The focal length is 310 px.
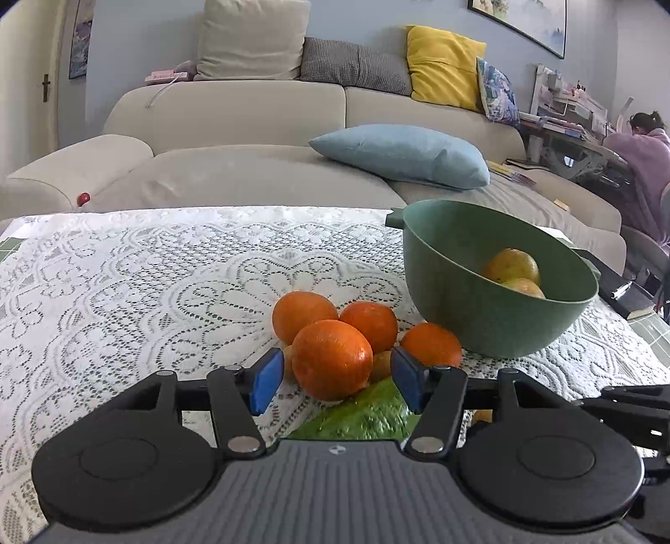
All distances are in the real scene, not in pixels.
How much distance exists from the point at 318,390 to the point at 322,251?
0.23 metres

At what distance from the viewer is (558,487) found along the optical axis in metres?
0.04

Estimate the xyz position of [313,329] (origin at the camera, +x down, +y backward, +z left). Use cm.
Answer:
(2.6, -16.7, 1.3)

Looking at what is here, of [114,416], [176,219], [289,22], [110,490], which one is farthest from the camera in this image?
[289,22]

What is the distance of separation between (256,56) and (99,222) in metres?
1.01

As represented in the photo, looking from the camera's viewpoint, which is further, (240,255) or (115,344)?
(240,255)

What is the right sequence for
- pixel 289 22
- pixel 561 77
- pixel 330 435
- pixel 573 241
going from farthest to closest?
pixel 561 77 > pixel 289 22 > pixel 573 241 > pixel 330 435

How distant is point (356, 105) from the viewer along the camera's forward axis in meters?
1.13

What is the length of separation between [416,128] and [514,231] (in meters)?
0.57

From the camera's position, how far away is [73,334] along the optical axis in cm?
19.6

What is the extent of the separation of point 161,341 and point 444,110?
141.7cm

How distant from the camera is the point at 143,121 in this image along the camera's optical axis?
926 millimetres

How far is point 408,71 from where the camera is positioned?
3.779 feet

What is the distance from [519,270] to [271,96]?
1128 millimetres

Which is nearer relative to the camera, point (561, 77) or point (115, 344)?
point (115, 344)

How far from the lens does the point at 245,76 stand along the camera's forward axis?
3.337ft

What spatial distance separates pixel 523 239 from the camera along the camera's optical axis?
31.5 centimetres

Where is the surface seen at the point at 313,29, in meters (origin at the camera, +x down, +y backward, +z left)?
(-1.107, -1.050, 0.102)

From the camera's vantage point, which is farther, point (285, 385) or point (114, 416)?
point (285, 385)

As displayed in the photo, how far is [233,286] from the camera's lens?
0.947 feet

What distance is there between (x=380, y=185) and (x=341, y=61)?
791mm

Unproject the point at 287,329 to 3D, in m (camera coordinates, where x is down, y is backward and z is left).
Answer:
(0.034, -0.208, 0.033)

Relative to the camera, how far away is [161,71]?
0.95 metres
